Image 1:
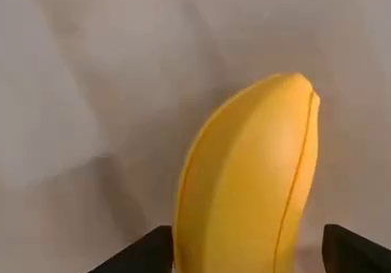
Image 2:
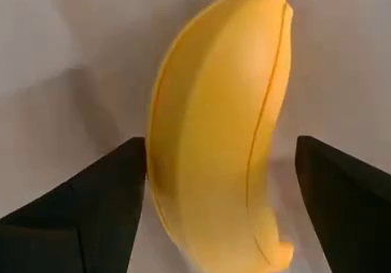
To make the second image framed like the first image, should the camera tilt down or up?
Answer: up
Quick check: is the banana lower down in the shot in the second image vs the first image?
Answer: no
